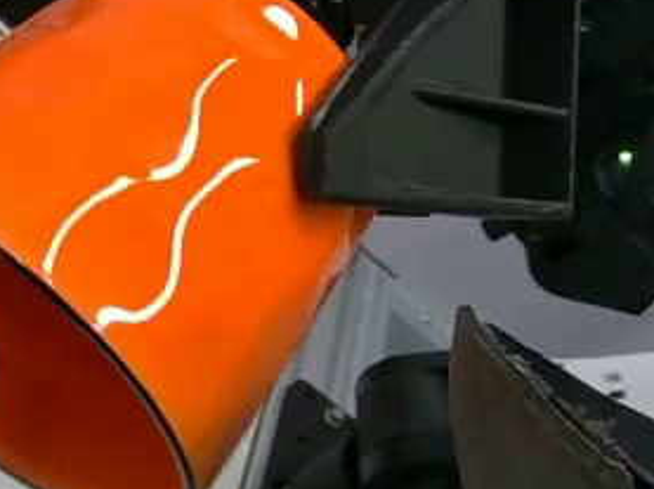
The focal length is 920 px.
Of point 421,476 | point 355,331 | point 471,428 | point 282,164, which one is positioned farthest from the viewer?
point 355,331

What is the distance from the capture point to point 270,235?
6.08 inches

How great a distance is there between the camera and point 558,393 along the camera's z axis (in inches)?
4.40

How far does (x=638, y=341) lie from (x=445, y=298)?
0.17 metres

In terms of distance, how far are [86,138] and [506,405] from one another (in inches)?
2.88

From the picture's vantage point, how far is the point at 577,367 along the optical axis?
514 millimetres

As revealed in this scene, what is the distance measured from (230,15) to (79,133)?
0.130 feet

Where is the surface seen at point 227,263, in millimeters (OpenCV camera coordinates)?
(-16, 3, 147)

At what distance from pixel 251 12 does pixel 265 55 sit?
0.033ft

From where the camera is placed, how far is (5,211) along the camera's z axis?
0.13m

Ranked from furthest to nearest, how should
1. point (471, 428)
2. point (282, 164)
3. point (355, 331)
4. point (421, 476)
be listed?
point (355, 331) > point (421, 476) > point (282, 164) > point (471, 428)

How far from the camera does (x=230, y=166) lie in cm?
15.0

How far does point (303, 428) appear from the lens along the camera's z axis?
1.981 feet

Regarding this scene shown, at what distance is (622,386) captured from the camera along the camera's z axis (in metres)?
0.49

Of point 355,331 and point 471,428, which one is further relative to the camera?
point 355,331

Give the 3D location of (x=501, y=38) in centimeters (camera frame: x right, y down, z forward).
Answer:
(4.0, -4.7, 21.4)

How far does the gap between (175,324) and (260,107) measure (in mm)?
42

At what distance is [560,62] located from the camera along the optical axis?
8.22 inches

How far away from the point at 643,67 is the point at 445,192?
0.14m

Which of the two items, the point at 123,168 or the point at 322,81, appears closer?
the point at 123,168

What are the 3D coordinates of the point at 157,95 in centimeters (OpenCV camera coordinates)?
(-2.8, -2.4, 14.8)

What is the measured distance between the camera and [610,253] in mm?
340

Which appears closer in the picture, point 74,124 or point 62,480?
point 74,124
